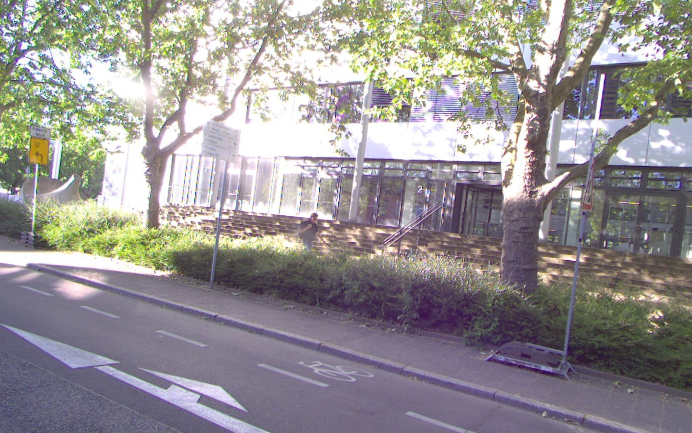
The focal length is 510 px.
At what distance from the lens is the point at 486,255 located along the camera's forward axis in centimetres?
1580

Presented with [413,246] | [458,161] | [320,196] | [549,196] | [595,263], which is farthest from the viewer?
[320,196]

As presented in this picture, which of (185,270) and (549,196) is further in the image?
(185,270)

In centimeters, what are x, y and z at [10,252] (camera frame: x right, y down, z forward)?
(-914, 96, 1412)

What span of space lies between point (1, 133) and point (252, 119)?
12.3 meters

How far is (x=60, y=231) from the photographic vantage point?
1506 cm

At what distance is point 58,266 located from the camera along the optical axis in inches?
490

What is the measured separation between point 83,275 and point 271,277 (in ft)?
13.9

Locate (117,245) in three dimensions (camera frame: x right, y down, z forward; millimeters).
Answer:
(-6172, 755, 13932)

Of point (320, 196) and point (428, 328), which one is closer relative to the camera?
point (428, 328)

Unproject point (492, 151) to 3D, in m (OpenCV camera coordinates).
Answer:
(6.23, -2.64, 21.50)

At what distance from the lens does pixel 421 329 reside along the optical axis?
8715mm

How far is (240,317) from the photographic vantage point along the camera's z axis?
28.9 ft

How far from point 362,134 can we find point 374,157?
13.8ft

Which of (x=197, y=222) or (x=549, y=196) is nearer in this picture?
(x=549, y=196)

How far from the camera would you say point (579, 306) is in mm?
7818

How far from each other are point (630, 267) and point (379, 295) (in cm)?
884

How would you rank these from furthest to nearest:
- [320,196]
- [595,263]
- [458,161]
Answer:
[320,196]
[458,161]
[595,263]

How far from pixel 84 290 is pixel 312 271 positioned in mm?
4461

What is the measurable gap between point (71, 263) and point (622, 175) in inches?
871

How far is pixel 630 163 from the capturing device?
726 inches

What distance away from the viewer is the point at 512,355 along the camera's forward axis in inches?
281

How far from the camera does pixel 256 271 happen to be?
11229 mm
